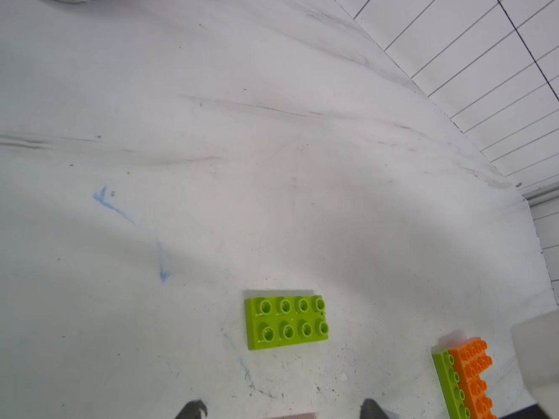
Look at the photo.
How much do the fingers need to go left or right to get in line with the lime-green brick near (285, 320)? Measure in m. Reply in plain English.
Measured left/right from the fingertips, the lime-green brick near (285, 320) sits 0.014 m right.
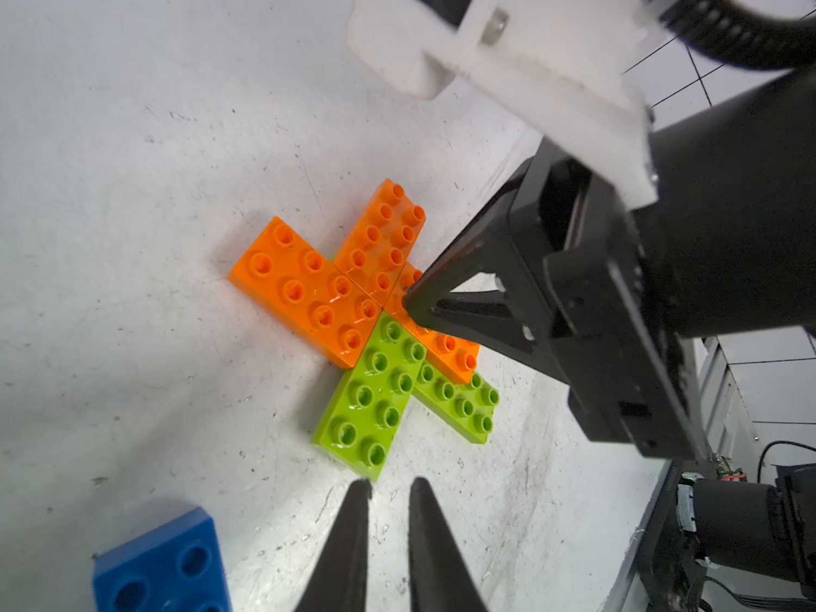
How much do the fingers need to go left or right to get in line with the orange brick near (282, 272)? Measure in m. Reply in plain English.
Measured left/right from the fingertips, the orange brick near (282, 272) sits 0.035 m left.
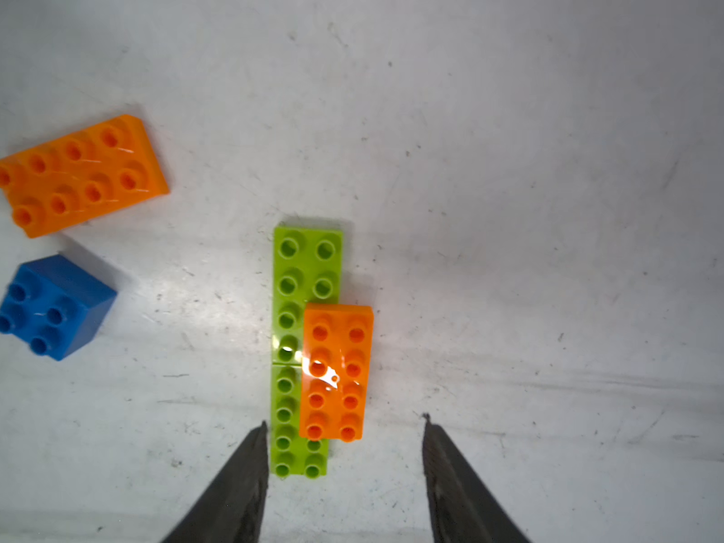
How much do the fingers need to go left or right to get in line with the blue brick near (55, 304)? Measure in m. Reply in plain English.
Measured left/right from the fingertips, the blue brick near (55, 304) sits 0.124 m left.
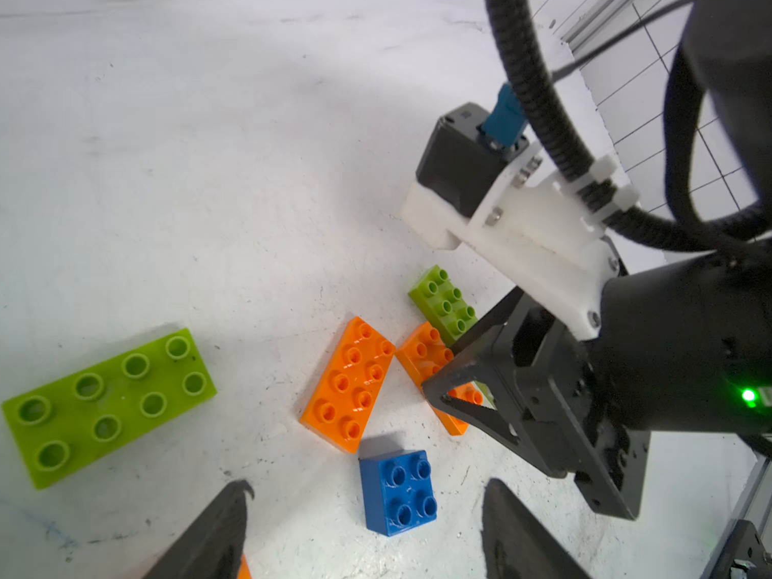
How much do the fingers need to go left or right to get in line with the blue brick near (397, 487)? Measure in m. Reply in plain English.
Measured left/right from the fingertips, the blue brick near (397, 487) sits 0.025 m right.
